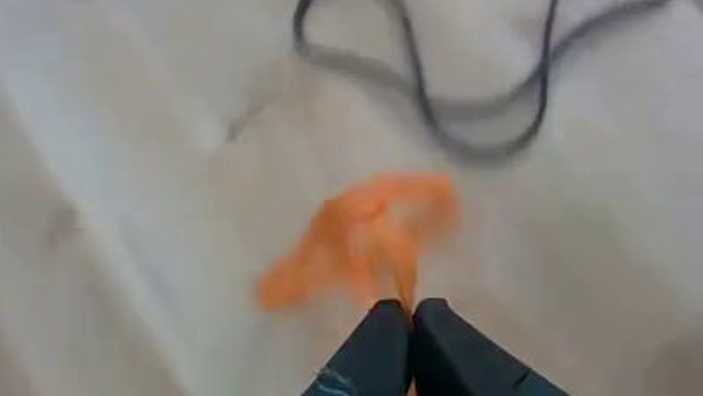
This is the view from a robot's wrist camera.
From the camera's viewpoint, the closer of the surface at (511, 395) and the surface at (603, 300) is the surface at (511, 395).
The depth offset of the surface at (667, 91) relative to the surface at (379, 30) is -2.6 cm.
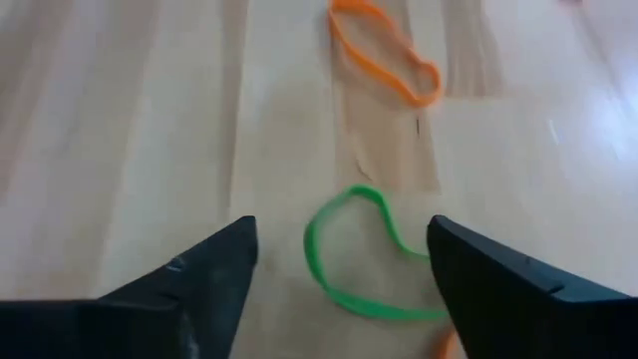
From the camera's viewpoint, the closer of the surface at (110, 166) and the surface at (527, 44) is the surface at (110, 166).
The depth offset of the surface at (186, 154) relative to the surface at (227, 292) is 5.6 cm.
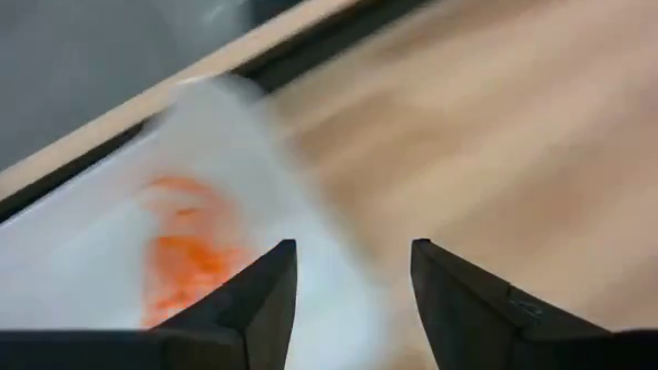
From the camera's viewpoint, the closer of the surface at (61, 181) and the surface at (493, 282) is the surface at (493, 282).
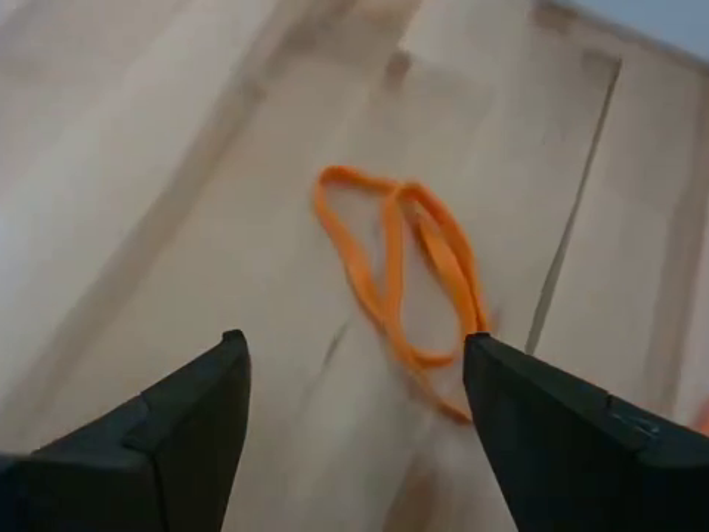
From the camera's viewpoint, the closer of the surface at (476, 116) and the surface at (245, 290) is the surface at (245, 290).
